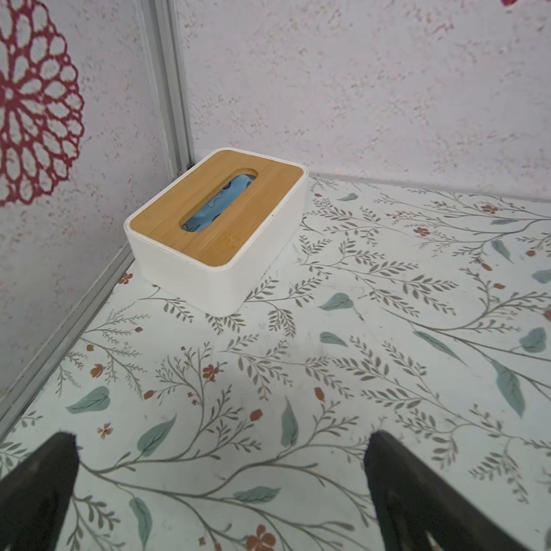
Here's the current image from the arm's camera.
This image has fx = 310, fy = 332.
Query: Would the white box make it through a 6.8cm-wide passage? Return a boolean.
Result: false
